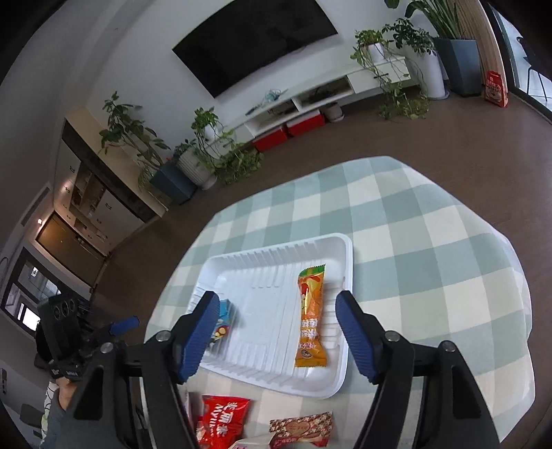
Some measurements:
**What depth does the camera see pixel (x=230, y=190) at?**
Roughly 188.5 centimetres.

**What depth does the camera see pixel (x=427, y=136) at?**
Roughly 95.0 centimetres.

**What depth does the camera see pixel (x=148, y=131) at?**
Roughly 193.8 centimetres.

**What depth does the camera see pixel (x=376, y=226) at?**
Roughly 26.6 centimetres.

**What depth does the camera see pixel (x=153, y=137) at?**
Roughly 199.8 centimetres.

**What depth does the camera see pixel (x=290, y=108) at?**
Roughly 170.5 centimetres.

